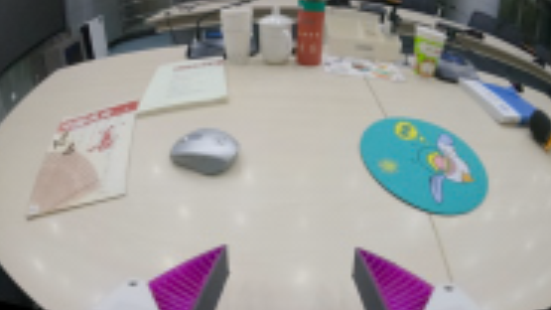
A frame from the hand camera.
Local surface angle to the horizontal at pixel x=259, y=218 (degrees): 0
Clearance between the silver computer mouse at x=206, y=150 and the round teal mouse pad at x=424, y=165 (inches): 6.8
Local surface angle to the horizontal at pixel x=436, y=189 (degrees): 0
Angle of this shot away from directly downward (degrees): 50
